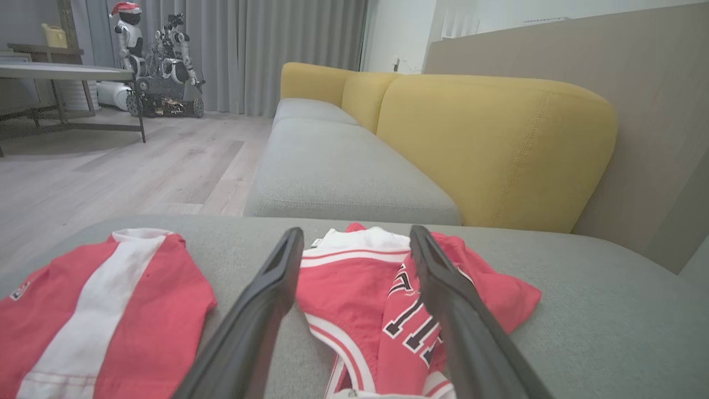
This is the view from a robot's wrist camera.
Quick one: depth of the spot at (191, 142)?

Relative to the camera, the spot at (191, 142) sits at a depth of 2.02 m.

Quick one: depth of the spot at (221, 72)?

Relative to the camera, the spot at (221, 72) sits at a depth of 3.19 m.

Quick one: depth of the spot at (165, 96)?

Relative to the camera, the spot at (165, 96) sits at a depth of 2.66 m.

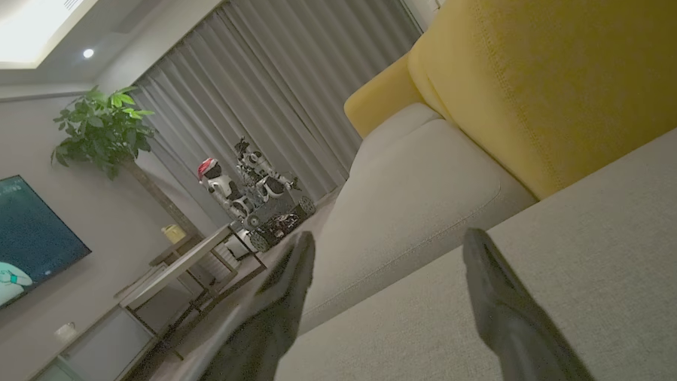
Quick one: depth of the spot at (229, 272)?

Relative to the camera, the spot at (229, 272) sits at a depth of 3.52 m.

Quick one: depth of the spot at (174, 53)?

Relative to the camera, the spot at (174, 53) sits at a depth of 4.03 m.

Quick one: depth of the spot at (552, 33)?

Relative to the camera, the spot at (552, 33) sits at a depth of 0.48 m.

